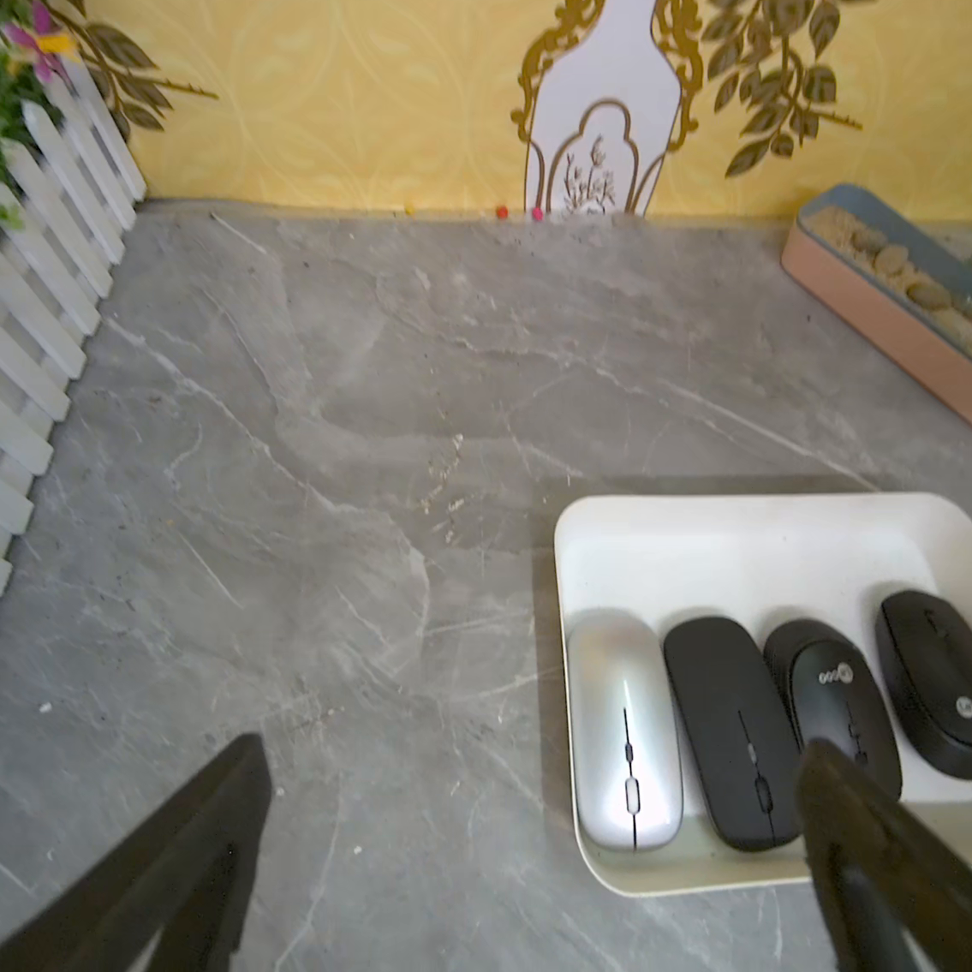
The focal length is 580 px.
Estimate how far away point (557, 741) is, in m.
0.319
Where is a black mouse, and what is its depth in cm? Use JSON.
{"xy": [738, 729], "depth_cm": 30.8}
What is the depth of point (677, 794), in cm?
29.5
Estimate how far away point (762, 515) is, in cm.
36.7
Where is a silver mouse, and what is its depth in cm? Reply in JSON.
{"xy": [624, 736], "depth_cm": 30.0}
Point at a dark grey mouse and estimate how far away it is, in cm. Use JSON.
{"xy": [944, 686], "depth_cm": 32.1}
